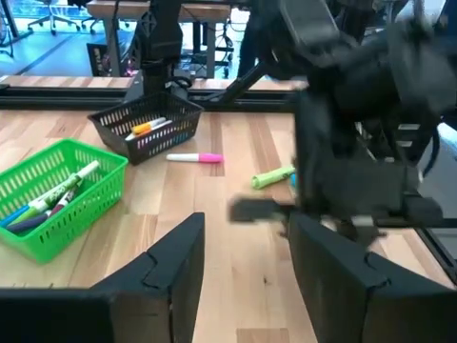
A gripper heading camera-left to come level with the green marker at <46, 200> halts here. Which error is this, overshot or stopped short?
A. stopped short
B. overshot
A
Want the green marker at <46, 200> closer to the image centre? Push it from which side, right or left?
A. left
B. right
A
